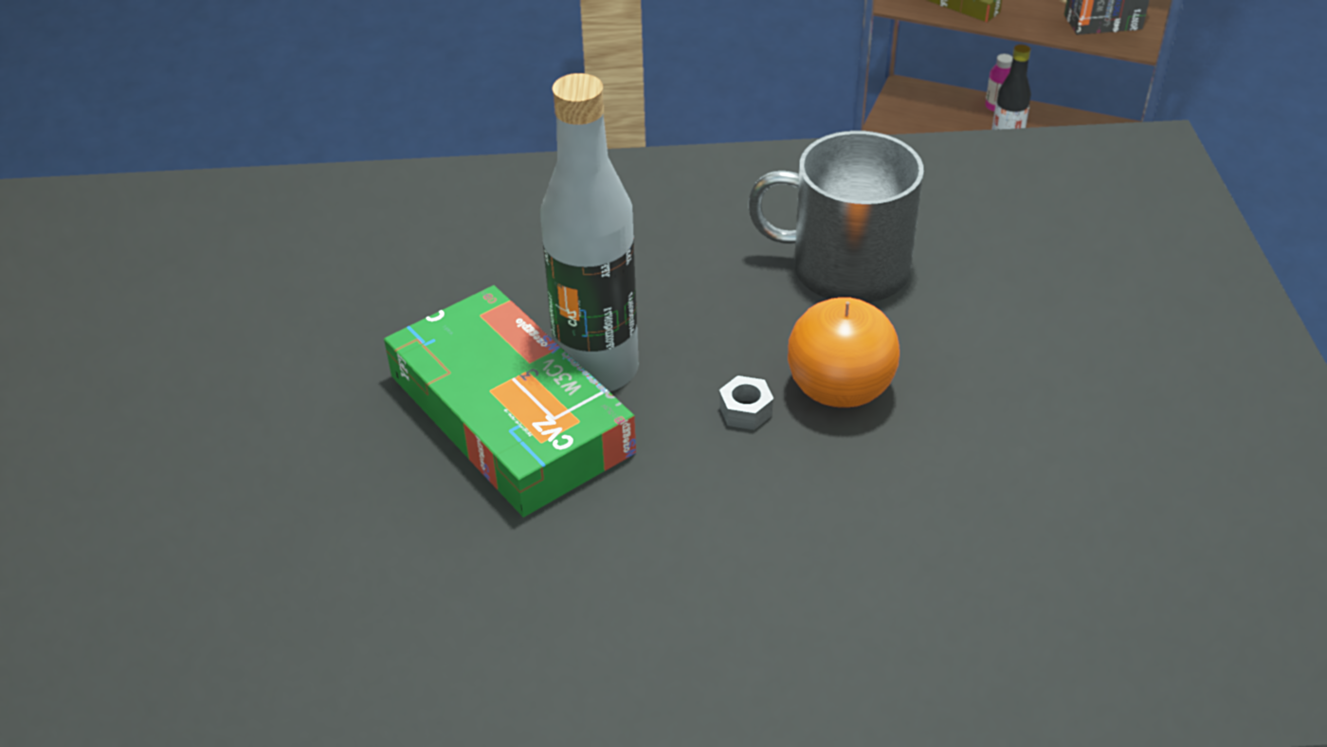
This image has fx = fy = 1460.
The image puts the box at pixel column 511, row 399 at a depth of 38.1 in.
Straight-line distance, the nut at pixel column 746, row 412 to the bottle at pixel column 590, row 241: 6.3 in.
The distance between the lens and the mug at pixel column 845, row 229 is 41.1 in.
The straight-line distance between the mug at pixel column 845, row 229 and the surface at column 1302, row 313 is 67.2 in.
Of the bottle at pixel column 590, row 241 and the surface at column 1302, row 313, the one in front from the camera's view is the bottle at pixel column 590, row 241.
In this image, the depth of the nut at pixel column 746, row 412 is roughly 38.8 in.
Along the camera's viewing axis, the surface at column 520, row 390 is 38.4 in out.
